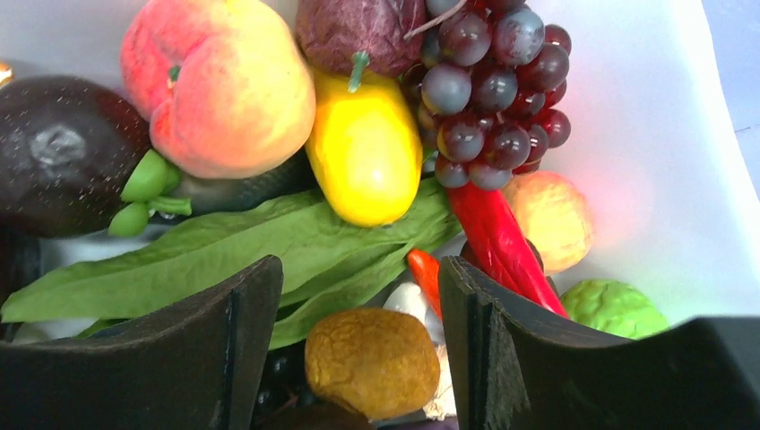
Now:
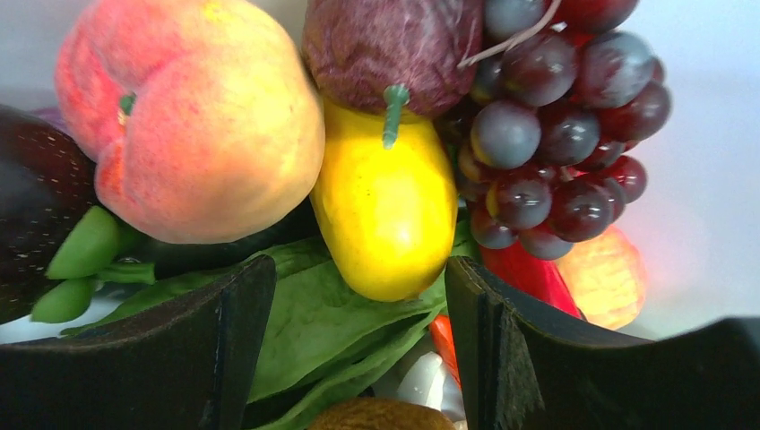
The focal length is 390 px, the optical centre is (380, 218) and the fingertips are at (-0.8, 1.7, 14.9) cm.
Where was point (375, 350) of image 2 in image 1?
[362, 269]
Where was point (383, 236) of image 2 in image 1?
[361, 173]
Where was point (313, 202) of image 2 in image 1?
[308, 151]
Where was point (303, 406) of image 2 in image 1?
[304, 312]
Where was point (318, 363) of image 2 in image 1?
[315, 273]
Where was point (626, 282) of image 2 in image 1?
[573, 221]
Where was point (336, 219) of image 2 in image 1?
[325, 161]
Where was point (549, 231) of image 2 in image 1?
[487, 163]
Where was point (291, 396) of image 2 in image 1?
[295, 302]
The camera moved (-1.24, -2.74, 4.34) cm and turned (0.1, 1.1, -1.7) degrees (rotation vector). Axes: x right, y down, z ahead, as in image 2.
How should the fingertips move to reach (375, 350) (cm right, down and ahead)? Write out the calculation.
In image 1: (362, 269)
Lens distortion: small
With the camera's turn undone = (362, 269) rotated by (-0.1, -1.1, 1.7) degrees = (353, 269)
Shift in y = 269 - 350 = -81 px
Pixels from centre = 269 - 218 = 51 px
Depth = (focal length * move down - pixels from centre * move ahead) / shift = (390 * (-2.74) - 51 * 4.34) / (-81) = (-1068.6 - 221.34) / (-81) = -1289.94 / (-81) = 15.9 cm
Right of the camera = (x - centre x) * depth / focal length = (375 - 380) * 15.9 / 390 = -0.2 cm
Down from the camera = (y - centre y) * depth / focal length = (350 - 218) * 15.9 / 390 = 5.4 cm
From the fingertips = (right, down, depth) - fingertips = (-0.2, 5.4, 15.9) - (-0.8, 1.7, 14.9) = (0.6, 3.7, 1.0) cm
Between the fingers? no
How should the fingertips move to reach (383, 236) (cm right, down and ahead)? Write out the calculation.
In image 1: (361, 173)
Lens distortion: small
With the camera's turn undone = (361, 173) rotated by (-0.1, -1.1, 1.7) degrees = (355, 173)
Shift in y = 173 - 236 = -63 px
Pixels from centre = 173 - 218 = -45 px
Depth = (focal length * move down - pixels from centre * move ahead) / shift = (390 * (-2.74) - (-45) * 4.34) / (-63) = (-1068.6 - (-195.3)) / (-63) = -873.3 / (-63) = 13.9 cm
Right of the camera = (x - centre x) * depth / focal length = (383 - 380) * 13.9 / 390 = 0.1 cm
Down from the camera = (y - centre y) * depth / focal length = (236 - 218) * 13.9 / 390 = 0.6 cm
From the fingertips = (right, down, depth) - fingertips = (0.1, 0.6, 13.9) - (-0.8, 1.7, 14.9) = (0.9, -1.1, -1.0) cm
Between the fingers? maybe
